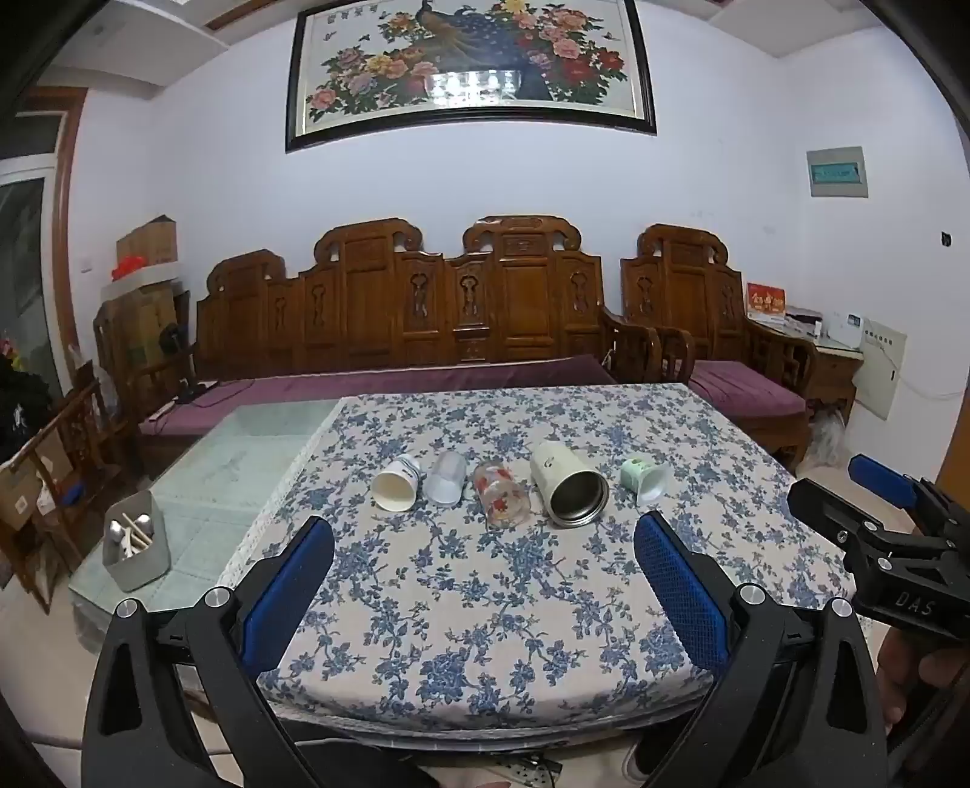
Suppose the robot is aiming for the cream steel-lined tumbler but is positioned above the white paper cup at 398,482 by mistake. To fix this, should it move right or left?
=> right
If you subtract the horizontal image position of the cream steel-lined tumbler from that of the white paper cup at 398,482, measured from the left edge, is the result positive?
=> no
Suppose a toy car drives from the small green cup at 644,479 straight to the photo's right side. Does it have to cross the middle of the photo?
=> no
